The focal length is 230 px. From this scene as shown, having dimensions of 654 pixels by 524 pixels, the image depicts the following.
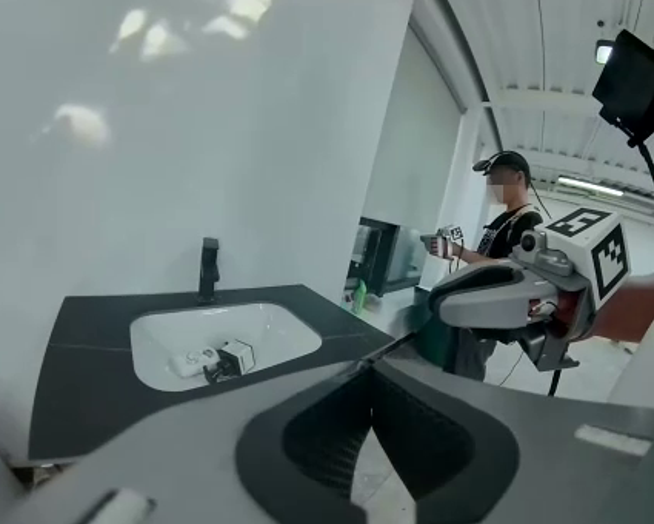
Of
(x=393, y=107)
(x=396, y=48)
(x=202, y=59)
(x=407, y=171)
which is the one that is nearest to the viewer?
(x=202, y=59)

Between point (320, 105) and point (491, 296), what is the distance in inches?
34.61

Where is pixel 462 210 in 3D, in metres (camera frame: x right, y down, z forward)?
(1.450, -0.560, 2.198)

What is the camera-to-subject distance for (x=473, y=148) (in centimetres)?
201.7

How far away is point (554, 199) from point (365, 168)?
4306 mm

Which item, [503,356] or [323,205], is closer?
[323,205]

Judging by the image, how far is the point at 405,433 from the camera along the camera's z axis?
0.250 ft

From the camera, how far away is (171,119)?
1.685ft

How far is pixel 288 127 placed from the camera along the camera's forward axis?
0.725 m

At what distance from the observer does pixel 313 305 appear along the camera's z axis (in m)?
0.788

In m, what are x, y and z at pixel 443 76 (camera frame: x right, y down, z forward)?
(0.981, -1.676, 1.549)

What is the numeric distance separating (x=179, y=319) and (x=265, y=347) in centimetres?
25.6

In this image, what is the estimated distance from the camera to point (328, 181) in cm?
90.4

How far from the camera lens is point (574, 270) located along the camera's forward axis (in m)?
0.131

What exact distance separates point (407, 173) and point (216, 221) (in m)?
1.452

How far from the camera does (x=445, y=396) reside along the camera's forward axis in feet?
0.219

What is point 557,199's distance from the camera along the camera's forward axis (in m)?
2.807

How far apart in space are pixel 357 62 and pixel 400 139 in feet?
2.612

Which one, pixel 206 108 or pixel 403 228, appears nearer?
pixel 206 108

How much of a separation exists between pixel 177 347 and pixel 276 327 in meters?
0.280

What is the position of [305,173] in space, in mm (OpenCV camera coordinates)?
(-85, -324, 829)

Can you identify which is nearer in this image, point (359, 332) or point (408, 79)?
point (359, 332)

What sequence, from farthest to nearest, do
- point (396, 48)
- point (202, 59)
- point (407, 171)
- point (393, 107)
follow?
point (407, 171)
point (393, 107)
point (396, 48)
point (202, 59)
